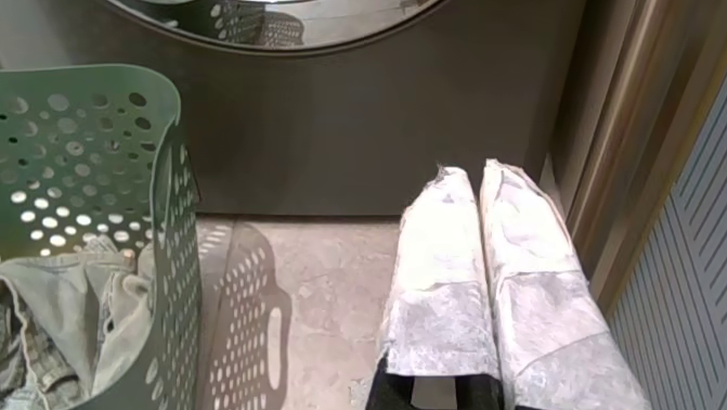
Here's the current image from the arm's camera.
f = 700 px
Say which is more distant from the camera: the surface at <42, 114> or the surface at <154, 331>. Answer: the surface at <42, 114>
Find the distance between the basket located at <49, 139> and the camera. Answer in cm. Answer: 74.9 cm
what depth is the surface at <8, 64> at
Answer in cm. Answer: 71.4 cm
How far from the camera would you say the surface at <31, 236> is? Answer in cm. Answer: 81.7 cm
